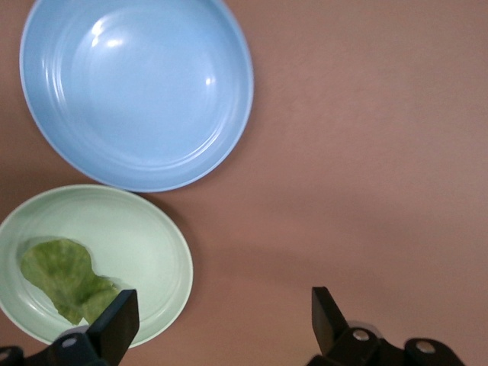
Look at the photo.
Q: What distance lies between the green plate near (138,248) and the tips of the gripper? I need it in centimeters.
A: Close to 19.4 centimeters.
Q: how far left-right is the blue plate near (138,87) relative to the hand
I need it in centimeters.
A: Probably 9.1 centimeters to the left.
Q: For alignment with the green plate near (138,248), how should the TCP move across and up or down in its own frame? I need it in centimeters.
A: You'd move 10.6 centimeters to the left and 2.9 centimeters down.
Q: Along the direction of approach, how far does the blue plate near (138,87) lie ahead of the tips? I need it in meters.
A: Looks like 0.136 meters.
